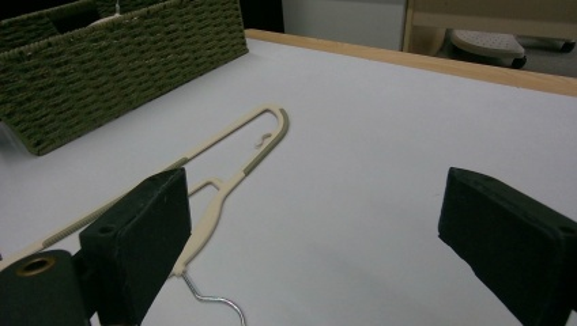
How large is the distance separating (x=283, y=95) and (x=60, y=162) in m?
0.294

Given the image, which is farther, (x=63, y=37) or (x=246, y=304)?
(x=63, y=37)

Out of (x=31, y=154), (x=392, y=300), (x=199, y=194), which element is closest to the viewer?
(x=392, y=300)

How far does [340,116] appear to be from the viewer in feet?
1.168

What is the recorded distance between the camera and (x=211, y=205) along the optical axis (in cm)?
27.0

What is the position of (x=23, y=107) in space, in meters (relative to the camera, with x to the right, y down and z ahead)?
(-0.311, -0.065, 0.346)

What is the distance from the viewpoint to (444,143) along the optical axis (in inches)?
11.63

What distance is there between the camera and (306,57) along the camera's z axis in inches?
19.92

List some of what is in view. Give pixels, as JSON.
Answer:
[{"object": "table hanger", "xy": [232, 163]}]

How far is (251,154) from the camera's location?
32.5cm

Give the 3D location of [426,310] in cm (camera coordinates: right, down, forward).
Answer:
(8.6, 9.2, 18.2)

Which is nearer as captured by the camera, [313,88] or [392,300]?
[392,300]

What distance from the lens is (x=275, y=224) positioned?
0.247 meters

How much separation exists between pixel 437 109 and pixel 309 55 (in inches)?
10.03

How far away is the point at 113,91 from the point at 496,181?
1.500 feet

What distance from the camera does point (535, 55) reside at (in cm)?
159.6

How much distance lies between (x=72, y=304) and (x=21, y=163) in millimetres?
439

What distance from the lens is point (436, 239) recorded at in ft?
0.712
